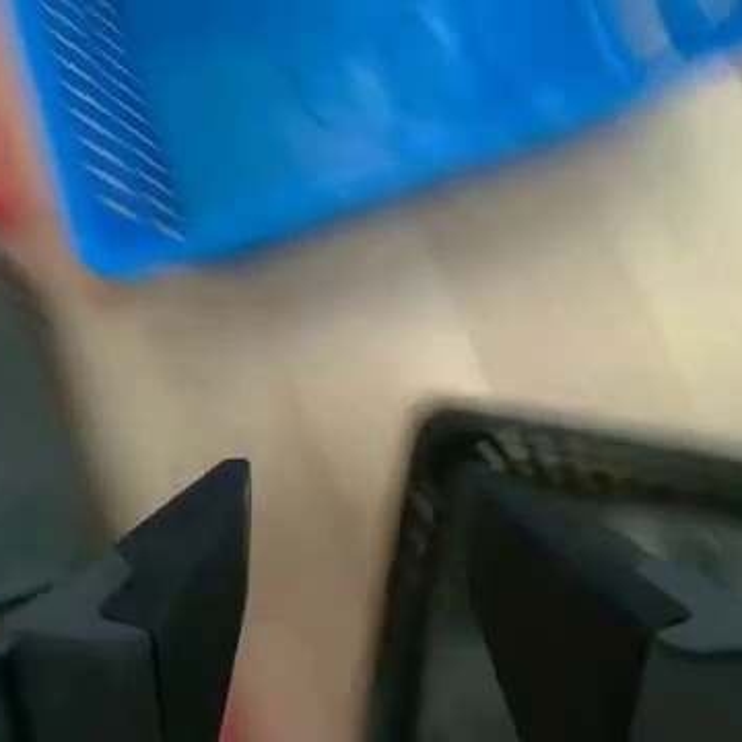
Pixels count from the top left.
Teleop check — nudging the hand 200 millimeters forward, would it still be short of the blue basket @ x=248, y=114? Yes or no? No
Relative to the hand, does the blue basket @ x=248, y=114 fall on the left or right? Left, no doubt.
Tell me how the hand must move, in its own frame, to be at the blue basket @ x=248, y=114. Move 26 millimeters to the left, 58 millimeters up and 106 millimeters forward.
